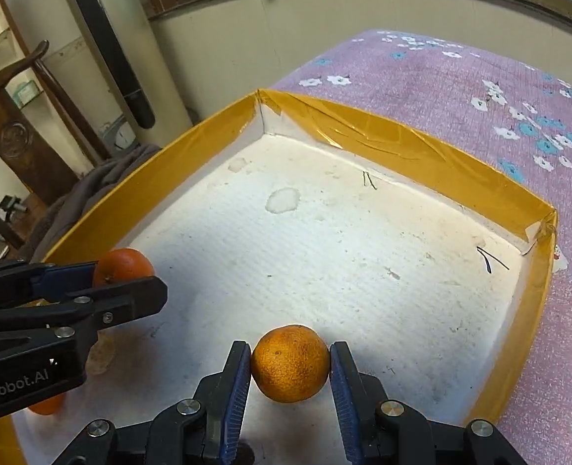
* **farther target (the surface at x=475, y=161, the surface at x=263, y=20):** the surface at x=263, y=20
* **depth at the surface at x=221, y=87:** 162.7 centimetres
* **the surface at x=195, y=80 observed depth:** 166.5 centimetres
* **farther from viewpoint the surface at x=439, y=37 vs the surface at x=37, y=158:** the surface at x=439, y=37
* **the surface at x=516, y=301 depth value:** 12.2 centimetres
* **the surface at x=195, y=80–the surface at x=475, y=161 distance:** 189.0 centimetres
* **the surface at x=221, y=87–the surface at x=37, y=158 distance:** 126.1 centimetres
